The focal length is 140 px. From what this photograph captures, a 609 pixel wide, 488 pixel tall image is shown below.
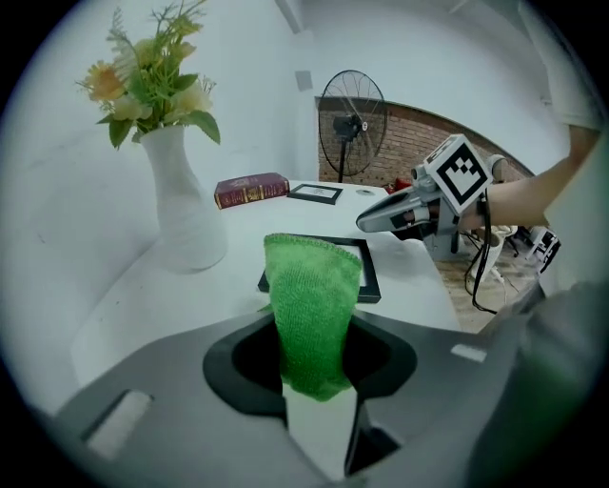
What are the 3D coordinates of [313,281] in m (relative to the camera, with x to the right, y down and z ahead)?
(0.004, 0.021, 0.075)

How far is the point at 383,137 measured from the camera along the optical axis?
1.357m

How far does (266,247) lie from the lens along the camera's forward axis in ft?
0.314

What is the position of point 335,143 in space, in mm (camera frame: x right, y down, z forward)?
(360, -1196, 1535)

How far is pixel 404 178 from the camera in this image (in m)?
1.602

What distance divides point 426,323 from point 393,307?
0.167 ft

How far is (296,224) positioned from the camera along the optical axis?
308 mm

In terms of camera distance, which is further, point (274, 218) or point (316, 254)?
point (274, 218)

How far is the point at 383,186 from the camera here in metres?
1.741

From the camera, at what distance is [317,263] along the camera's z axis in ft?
0.264

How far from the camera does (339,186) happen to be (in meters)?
0.511

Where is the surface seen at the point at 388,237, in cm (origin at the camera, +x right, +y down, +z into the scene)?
(17.0, -0.7, 27.1)

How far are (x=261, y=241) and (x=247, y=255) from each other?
0.040m

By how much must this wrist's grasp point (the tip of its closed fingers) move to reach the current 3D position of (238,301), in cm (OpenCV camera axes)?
(-9.5, 2.4, 5.7)

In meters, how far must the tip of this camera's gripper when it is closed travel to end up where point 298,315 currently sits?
0.046

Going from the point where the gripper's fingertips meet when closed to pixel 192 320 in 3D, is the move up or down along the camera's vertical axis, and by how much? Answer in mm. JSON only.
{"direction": "down", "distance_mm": 46}

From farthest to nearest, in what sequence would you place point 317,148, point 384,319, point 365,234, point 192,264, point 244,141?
1. point 317,148
2. point 244,141
3. point 365,234
4. point 192,264
5. point 384,319

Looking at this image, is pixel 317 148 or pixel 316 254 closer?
pixel 316 254

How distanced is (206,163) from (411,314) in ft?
2.029

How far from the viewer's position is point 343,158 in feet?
3.466

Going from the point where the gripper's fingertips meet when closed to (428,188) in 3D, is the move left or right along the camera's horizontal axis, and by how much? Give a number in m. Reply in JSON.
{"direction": "right", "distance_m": 0.145}

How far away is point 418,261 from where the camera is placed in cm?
21.7

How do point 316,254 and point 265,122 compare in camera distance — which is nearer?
point 316,254

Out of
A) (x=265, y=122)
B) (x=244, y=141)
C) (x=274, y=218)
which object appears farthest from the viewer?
(x=265, y=122)

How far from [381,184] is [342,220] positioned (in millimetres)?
1837

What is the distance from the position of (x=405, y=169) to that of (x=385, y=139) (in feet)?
1.523

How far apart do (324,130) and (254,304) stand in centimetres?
193.1
